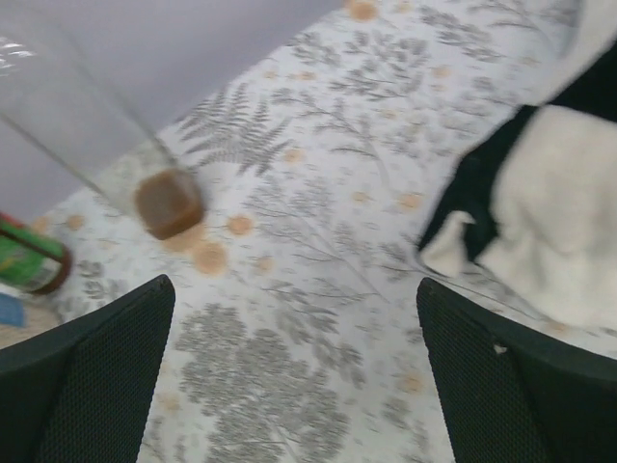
[request] Need depth of pixel column 587, row 432 from the camera. (Unit: m) Answer in JSON.
[reply] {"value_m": 0.064}
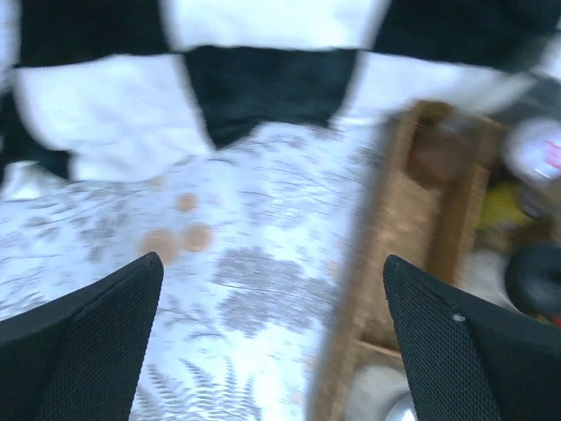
[request] Need depth of pixel column 133, row 96 from the camera. (Unit: m) Answer in JSON.
[reply] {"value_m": 0.304}
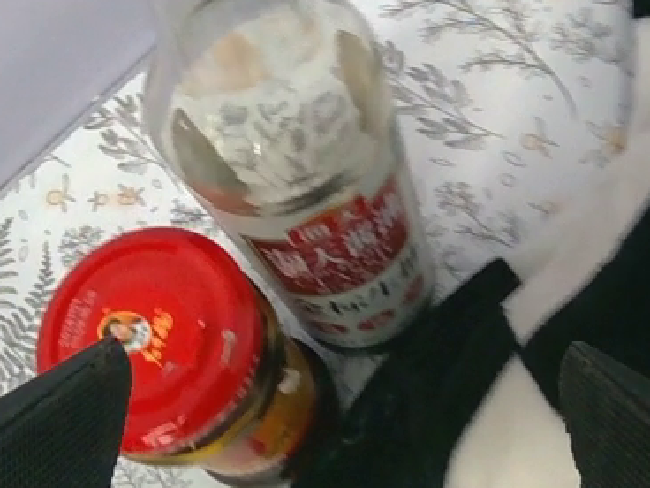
[request] Need depth of pixel column 428, row 384 from the camera. (Unit: m) Answer in JSON.
[reply] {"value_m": 0.271}
